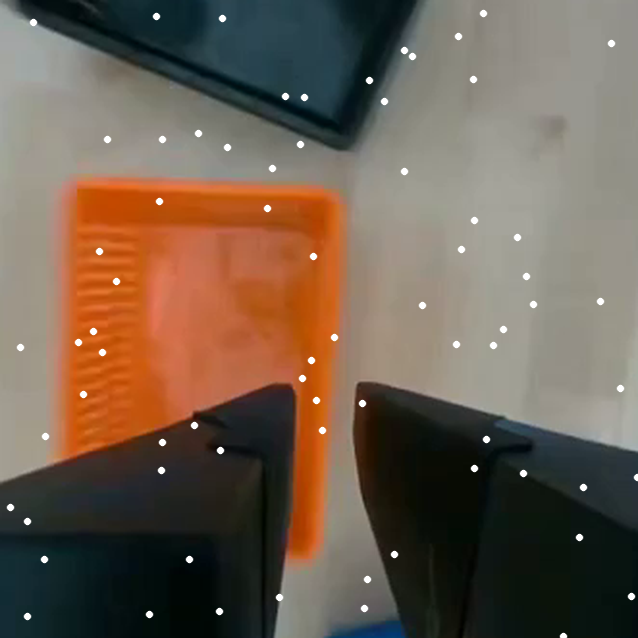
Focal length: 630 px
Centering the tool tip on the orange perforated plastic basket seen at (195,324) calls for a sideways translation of 4.7 cm to the left.
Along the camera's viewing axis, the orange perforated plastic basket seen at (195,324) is 31.6 cm out.
